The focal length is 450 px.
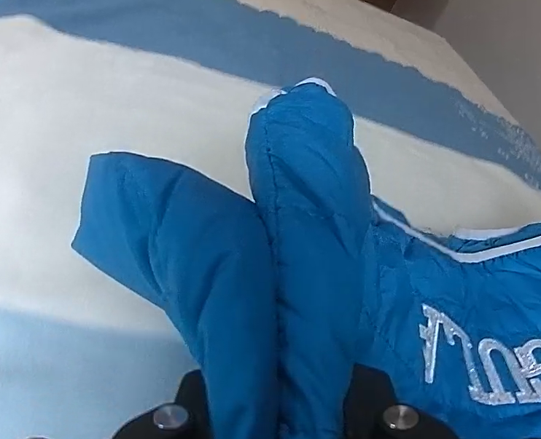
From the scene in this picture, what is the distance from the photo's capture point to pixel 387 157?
48.4 cm

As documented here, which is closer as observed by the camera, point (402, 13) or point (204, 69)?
point (204, 69)

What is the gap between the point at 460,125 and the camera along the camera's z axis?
67.3 centimetres

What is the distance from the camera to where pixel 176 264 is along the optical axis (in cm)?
12.5

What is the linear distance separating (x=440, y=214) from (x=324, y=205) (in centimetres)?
32.9

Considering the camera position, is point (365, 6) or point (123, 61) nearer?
point (123, 61)

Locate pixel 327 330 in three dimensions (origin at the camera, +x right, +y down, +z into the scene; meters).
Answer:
(0.016, 0.031, 0.123)

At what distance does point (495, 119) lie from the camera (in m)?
0.81

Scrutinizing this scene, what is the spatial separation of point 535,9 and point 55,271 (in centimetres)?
189.9

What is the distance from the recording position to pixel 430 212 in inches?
17.08

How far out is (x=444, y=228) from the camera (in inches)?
16.68

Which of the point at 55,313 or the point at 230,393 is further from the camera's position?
the point at 55,313

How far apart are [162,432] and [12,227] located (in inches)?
8.94

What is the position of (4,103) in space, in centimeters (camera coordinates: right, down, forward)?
(-22.6, -9.8, 32.4)

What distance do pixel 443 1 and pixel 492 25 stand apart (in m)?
0.48

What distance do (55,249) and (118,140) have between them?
0.395ft

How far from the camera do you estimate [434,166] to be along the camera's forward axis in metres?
0.52

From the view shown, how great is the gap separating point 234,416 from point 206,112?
1.182 ft

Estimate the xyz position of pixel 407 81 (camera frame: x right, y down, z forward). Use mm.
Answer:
(232, -236, 720)

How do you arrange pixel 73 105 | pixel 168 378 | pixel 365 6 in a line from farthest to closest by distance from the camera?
pixel 365 6
pixel 73 105
pixel 168 378

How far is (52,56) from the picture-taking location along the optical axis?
1.282 feet

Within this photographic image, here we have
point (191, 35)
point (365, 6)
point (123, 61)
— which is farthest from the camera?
point (365, 6)

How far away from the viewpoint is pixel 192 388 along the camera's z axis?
0.10 metres
